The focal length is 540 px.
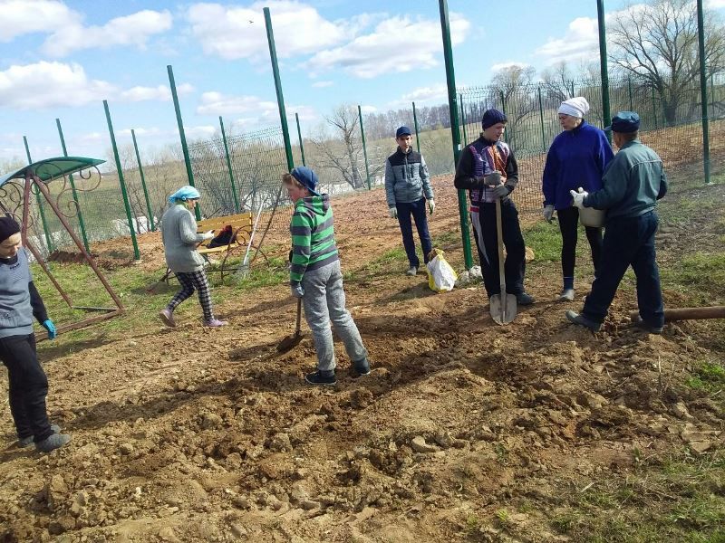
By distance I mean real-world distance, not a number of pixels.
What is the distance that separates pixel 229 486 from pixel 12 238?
88.0 inches

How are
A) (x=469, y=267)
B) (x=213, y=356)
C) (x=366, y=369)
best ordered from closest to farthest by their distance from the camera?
(x=366, y=369) < (x=213, y=356) < (x=469, y=267)

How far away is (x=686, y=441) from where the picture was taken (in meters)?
2.90

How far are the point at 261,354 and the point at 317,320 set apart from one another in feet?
4.14

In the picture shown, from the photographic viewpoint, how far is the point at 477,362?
4191 mm

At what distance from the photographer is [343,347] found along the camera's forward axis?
488cm

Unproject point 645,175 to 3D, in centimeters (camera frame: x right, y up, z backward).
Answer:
(206, 70, -395)

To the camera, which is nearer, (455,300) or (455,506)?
(455,506)

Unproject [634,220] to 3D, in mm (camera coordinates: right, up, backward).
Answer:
(1989, 374, -3971)

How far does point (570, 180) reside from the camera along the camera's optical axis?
4.75 m

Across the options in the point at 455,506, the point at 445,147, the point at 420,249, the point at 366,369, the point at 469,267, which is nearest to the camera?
the point at 455,506

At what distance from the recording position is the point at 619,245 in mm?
4062

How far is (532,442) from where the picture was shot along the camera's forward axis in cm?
308

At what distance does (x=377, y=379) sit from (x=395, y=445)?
999mm

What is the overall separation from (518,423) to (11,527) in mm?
2889

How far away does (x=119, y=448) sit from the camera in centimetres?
365

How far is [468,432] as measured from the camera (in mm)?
3266

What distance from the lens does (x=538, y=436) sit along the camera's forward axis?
3.13m

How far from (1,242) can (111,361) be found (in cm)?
223

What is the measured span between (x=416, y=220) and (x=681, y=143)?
959cm

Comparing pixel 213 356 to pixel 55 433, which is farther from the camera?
pixel 213 356

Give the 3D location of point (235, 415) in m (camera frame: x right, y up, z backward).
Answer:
(-0.92, -1.05, -3.93)

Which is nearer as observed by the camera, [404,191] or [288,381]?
[288,381]
